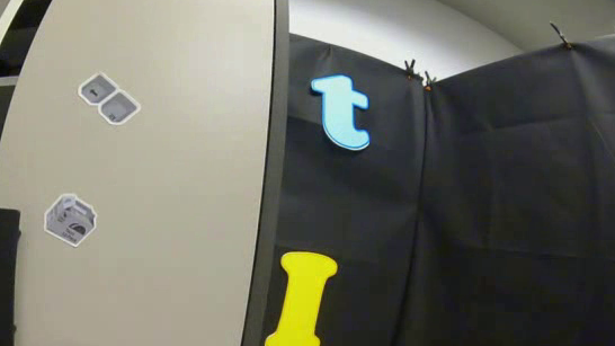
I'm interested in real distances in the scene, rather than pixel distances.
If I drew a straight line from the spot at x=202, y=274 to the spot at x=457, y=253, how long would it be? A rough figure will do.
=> 34 inches.
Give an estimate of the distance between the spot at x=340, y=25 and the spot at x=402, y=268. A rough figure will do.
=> 42 inches.
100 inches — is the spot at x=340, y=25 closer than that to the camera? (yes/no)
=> Yes.
